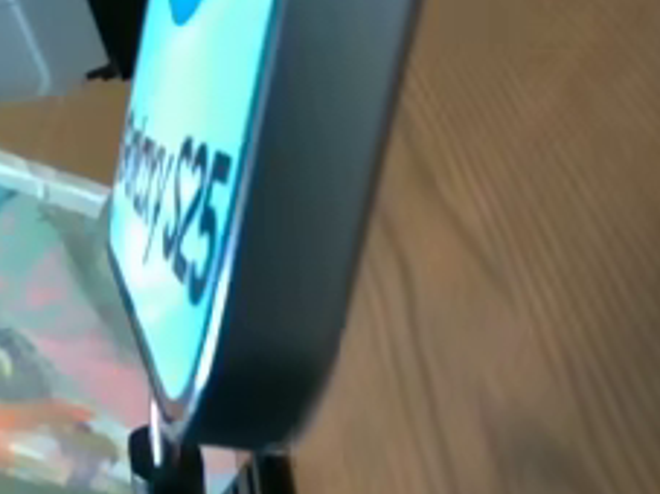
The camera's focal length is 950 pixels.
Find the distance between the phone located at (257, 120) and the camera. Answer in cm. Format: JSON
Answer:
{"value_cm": 5.3}
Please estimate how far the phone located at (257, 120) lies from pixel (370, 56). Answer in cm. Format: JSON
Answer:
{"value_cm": 0.7}
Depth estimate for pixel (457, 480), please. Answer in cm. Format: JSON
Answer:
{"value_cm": 44.7}
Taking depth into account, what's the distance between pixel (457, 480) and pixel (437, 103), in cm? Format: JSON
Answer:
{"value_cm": 24.1}
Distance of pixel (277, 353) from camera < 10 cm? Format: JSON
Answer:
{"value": true}
